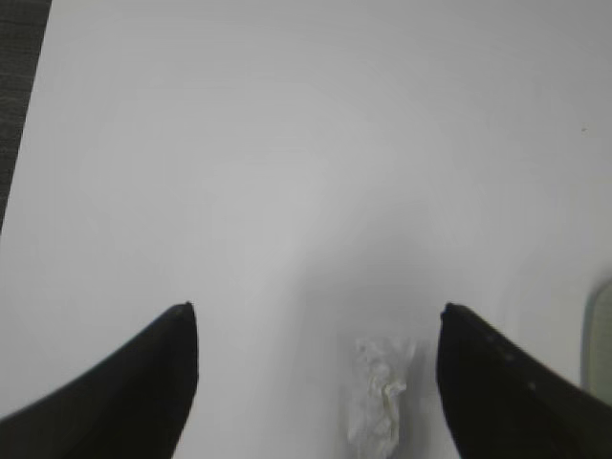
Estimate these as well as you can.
[request] Point column 386, row 41 vs point column 3, row 55, which is nearer the lens?
[reply] Point column 386, row 41.
[request] Distance, point column 418, row 179 to point column 43, row 435 (centimeters)?
[reply] ~35.3 cm.
[request] Let me know the depth of point column 418, row 179. In centimeters, please.
[reply] ~38.9 cm.
[request] Guess how far point column 15, row 249 is from the lens. In centimeters, please.
[reply] ~40.1 cm.
[request] How far away from the viewer does point column 8, row 140 sit (centimeters)?
[reply] ~111.2 cm.
[request] Out of point column 43, row 435 and point column 307, row 413, which is closer in?
[reply] Point column 43, row 435.
[request] Please compute the straight-line distance between point column 386, row 41 and point column 15, row 249. In centimeters, please.
[reply] ~36.1 cm.
[request] Checking: how far is point column 8, row 140 from point column 307, row 413 (centimeters)?
[reply] ~107.4 cm.
